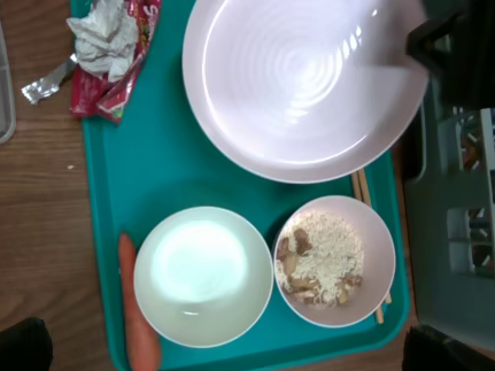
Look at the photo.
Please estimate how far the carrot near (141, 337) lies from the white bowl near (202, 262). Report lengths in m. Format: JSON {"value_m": 0.086}
